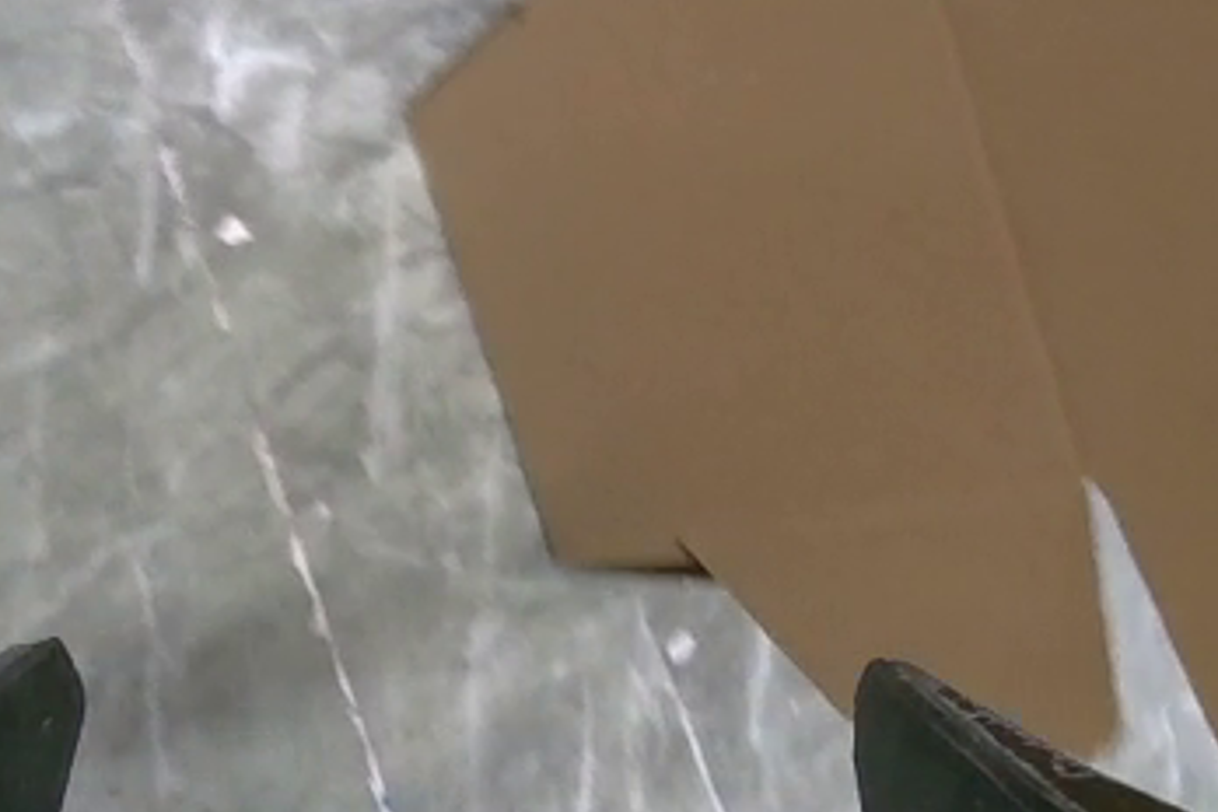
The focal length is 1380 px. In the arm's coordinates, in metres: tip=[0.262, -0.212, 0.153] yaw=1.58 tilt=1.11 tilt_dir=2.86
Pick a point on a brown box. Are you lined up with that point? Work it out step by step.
Brown box: at (1013, 92)
Where the gripper would land if it went straight down: (131, 698)
Offset right in the picture: about 0.062 m
Offset up in the picture: about 0.073 m
Picture right, in the arm's axes = (cos(yaw), sin(yaw)) = (cos(1.58), sin(1.58)) = (-0.009, 1.000)
Picture up, in the arm's axes = (-sin(yaw), cos(yaw)) = (-1.000, -0.009)
Move = offset right * picture right + offset up * picture up = 0.062 * (-0.009, 1.000) + 0.073 * (-1.000, -0.009) = (-0.074, 0.061) m
New position = tip + move = (0.262, -0.212) + (-0.074, 0.061) = (0.188, -0.151) m
Length of the move = sqrt((-0.074)^2 + 0.061^2) = 0.096 m
Lined up (within 0.02 m)? 0.096 >= 0.02, so no
